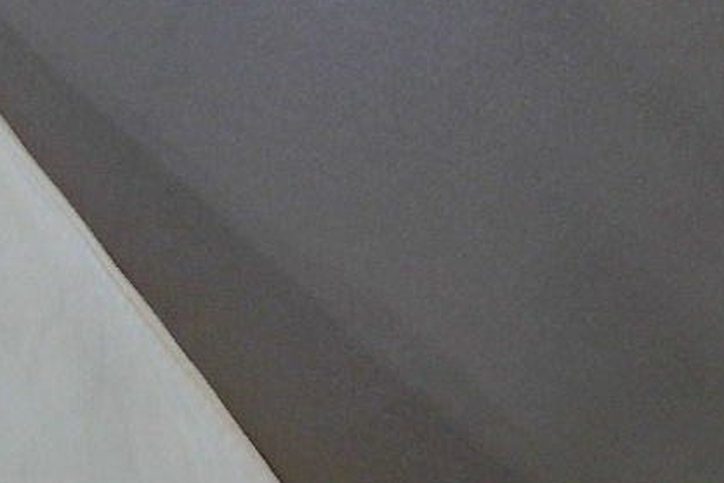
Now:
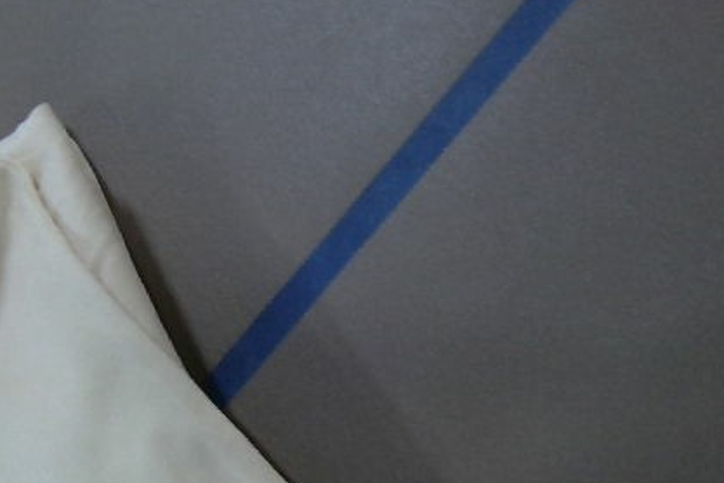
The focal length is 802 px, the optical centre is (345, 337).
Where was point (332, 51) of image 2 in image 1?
out of view
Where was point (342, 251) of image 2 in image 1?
out of view
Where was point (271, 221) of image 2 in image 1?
out of view
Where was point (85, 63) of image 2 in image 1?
out of view
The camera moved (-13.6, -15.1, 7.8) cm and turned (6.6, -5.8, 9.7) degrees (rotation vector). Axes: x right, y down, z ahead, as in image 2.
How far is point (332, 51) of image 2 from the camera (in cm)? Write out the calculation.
In image 1: out of view, so can't triangulate
Depth by eye ≈ 21.7 cm
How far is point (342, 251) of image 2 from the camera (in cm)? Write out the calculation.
In image 1: out of view, so can't triangulate
Depth by eye ≈ 20.8 cm
